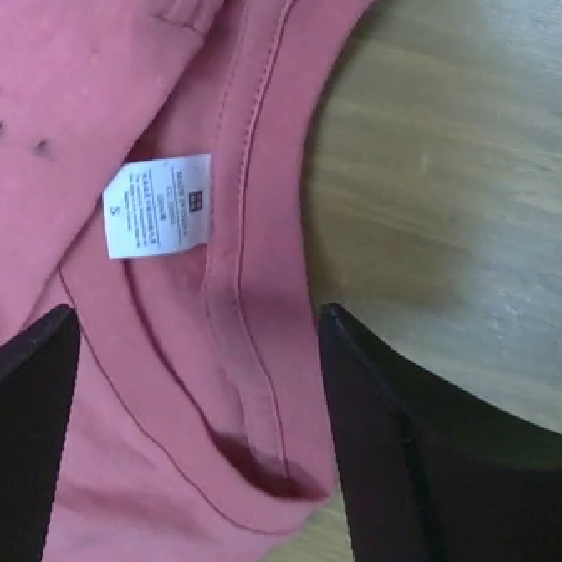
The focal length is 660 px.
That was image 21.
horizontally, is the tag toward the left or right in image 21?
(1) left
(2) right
(1)
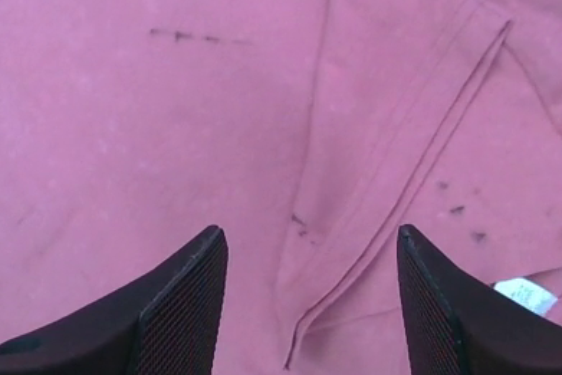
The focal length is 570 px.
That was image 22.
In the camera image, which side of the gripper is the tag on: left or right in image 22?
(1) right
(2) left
(1)
